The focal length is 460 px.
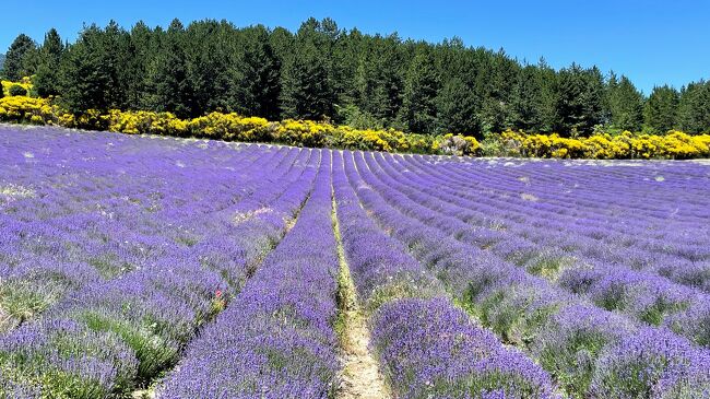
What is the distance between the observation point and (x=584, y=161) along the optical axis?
45.7 metres

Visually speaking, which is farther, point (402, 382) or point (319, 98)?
point (319, 98)

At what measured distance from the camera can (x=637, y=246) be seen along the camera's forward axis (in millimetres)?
9047

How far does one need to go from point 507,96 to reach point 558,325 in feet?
242

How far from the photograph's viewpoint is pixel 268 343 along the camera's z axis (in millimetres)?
3666

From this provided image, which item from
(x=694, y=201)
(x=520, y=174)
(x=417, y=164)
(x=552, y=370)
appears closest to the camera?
(x=552, y=370)

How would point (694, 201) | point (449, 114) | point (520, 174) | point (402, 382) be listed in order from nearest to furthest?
point (402, 382)
point (694, 201)
point (520, 174)
point (449, 114)

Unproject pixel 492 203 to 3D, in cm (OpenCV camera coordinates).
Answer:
(516, 16, 1722)

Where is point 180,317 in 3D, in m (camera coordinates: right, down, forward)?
(-1.69, 1.14, 4.44)

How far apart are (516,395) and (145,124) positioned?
55564 mm

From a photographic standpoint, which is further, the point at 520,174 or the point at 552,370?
the point at 520,174

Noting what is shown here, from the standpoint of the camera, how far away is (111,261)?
238 inches

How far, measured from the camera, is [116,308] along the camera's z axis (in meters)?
4.08

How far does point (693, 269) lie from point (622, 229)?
490 centimetres

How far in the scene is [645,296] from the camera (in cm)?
537

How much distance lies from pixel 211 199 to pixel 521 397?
13.1m

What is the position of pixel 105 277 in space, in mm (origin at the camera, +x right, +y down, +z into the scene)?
(-3043, 946, 5578)

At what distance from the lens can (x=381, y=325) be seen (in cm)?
488

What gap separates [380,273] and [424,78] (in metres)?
62.7

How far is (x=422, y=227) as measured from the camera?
11.3 metres

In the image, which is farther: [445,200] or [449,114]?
[449,114]

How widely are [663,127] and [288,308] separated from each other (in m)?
92.2

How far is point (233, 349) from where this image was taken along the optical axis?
348cm
